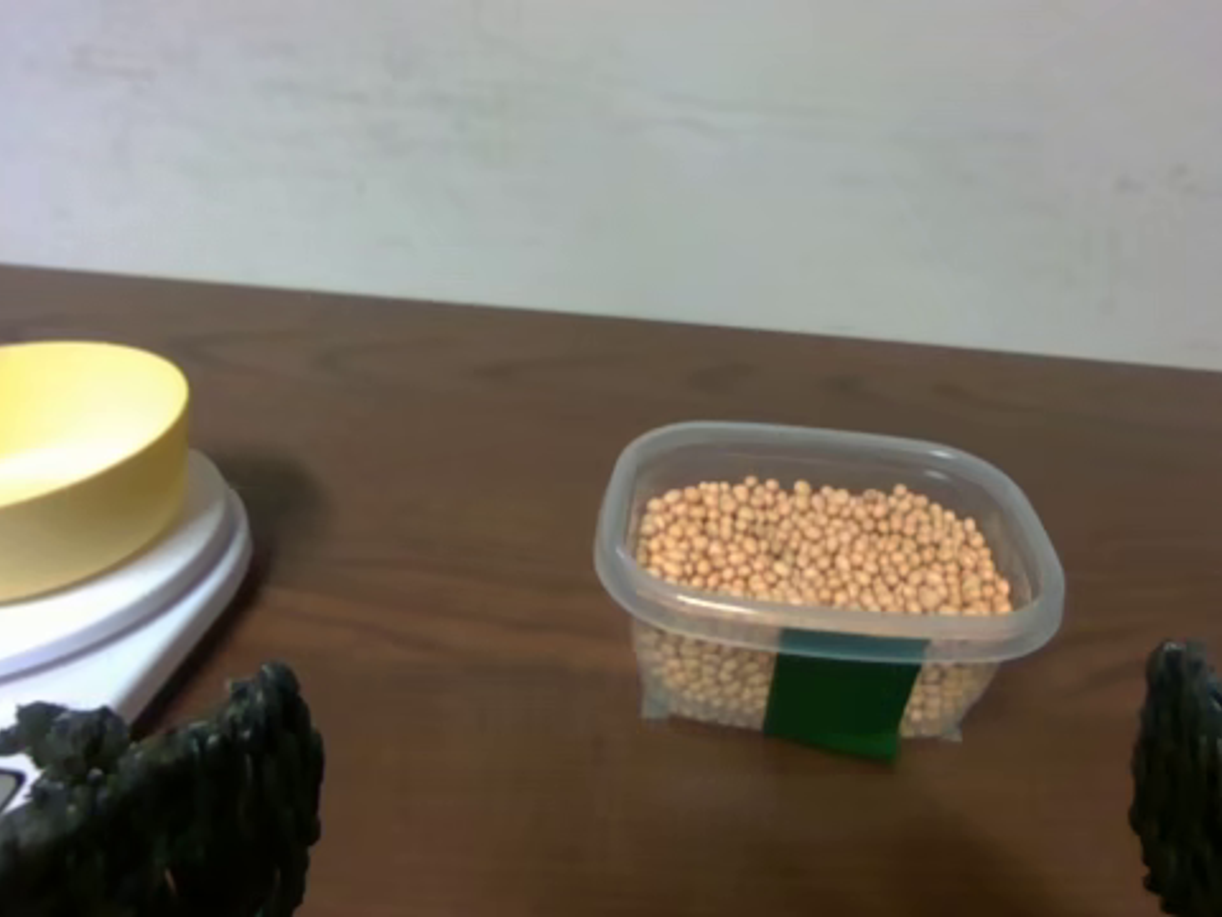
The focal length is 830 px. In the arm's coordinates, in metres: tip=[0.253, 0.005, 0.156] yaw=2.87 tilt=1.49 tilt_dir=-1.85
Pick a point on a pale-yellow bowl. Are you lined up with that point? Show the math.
Pale-yellow bowl: pixel (42, 421)
Going straight down, the gripper lands: below the image
Error right in the image ≈ -0.260 m
Error up in the image ≈ 0.222 m
Image right, in the arm's axes = (cos(yaw), sin(yaw)) = (cos(2.87), sin(2.87)) = (-0.963, 0.268)
Image up, in the arm's axes = (-sin(yaw), cos(yaw)) = (-0.268, -0.963)
Move = error right × image right + error up × image up = -0.260 × (-0.963, 0.268) + 0.222 × (-0.268, -0.963) = (0.191, -0.283) m
Goal = tip + move = (0.253, 0.005) + (0.191, -0.283) = (0.444, -0.278) m
Distance to move = √(0.191² + (-0.283)²) = 0.341 m
Lined up (within 0.02 m)? 0.341 ≥ 0.02, so no
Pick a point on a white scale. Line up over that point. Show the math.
White scale: pixel (82, 648)
Going straight down, the gripper lands: below the image
Error right in the image ≈ -0.201 m
Error up in the image ≈ 0.139 m
Image right, in the arm's axes = (cos(yaw), sin(yaw)) = (cos(2.87), sin(2.87)) = (-0.963, 0.268)
Image up, in the arm's axes = (-sin(yaw), cos(yaw)) = (-0.268, -0.963)
Move = error right × image right + error up × image up = -0.201 × (-0.963, 0.268) + 0.139 × (-0.268, -0.963) = (0.156, -0.188) m
Goal = tip + move = (0.253, 0.005) + (0.156, -0.188) = (0.409, -0.183) m
Distance to move = √(0.156² + (-0.188)²) = 0.244 m
Lined up already (within 0.02 m)? 0.244 ≥ 0.02, so no
